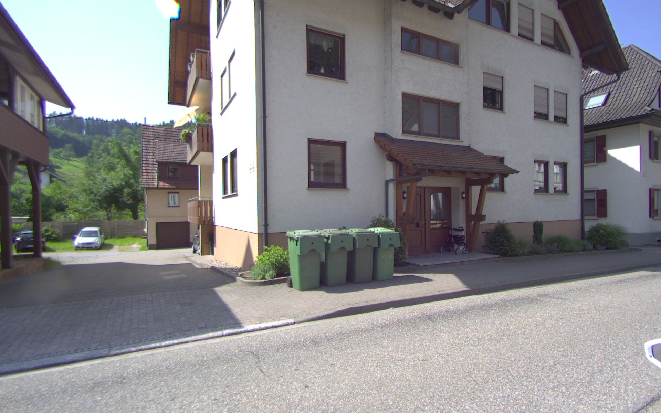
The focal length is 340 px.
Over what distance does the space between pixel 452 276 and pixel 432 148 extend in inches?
148

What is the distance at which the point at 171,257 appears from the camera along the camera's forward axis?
1499cm

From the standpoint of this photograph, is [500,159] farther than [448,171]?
Yes

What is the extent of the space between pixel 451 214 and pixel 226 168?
7432 millimetres

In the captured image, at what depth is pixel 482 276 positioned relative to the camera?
299 inches

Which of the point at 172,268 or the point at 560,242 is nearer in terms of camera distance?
the point at 172,268

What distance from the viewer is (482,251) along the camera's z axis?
10.2 metres

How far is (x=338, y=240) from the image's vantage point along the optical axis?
6.60m

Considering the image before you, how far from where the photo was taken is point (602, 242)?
540 inches

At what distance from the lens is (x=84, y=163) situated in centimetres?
3768

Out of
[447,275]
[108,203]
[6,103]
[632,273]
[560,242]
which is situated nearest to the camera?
[447,275]

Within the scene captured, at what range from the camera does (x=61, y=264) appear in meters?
13.5

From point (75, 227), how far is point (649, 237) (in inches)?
1734

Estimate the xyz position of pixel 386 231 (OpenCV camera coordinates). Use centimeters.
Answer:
(112, 46, 717)

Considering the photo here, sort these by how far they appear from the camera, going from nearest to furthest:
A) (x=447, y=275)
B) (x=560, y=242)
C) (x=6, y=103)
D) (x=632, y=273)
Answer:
1. (x=447, y=275)
2. (x=632, y=273)
3. (x=6, y=103)
4. (x=560, y=242)

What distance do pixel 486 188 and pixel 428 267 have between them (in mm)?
5179

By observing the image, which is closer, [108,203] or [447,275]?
[447,275]

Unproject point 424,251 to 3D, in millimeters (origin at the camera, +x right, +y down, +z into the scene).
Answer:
(2845, 1255, 10540)

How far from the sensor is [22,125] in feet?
35.0

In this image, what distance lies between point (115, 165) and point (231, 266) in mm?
39553

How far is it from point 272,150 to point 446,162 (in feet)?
14.5

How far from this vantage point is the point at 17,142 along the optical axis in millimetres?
10228

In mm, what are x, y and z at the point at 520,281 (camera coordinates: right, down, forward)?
(4190, 1557, 7591)
